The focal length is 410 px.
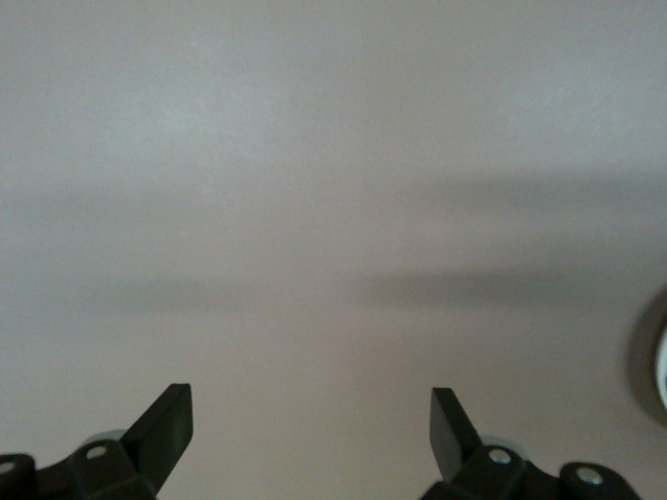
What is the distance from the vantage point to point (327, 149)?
0.359m

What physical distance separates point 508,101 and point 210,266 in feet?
1.003

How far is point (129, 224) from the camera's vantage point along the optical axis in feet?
1.282

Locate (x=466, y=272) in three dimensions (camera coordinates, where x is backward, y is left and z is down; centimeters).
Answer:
(-37.7, -12.4, 2.1)

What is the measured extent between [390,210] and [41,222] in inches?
13.34

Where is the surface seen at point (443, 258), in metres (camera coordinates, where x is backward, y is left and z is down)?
(-0.376, -0.102, 0.008)

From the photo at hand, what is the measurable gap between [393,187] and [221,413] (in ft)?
0.983

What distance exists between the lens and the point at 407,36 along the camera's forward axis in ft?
1.091

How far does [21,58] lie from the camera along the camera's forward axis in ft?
1.181

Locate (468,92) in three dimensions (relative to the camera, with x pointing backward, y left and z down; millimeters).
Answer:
(-339, -113, -132)

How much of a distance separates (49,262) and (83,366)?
11.8 cm

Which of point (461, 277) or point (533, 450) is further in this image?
point (533, 450)

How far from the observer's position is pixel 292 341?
1.338 ft

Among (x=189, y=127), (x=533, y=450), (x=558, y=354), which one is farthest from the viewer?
(x=533, y=450)

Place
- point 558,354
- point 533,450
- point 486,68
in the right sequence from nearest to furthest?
1. point 486,68
2. point 558,354
3. point 533,450

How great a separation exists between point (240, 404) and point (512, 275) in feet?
1.005

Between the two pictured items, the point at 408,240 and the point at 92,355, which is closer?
the point at 408,240

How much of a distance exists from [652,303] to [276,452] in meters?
0.405

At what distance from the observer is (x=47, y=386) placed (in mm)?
444

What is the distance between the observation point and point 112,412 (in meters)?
0.447

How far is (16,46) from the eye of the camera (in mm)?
358

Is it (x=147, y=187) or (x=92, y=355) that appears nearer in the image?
(x=147, y=187)

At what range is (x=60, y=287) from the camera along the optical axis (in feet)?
1.355
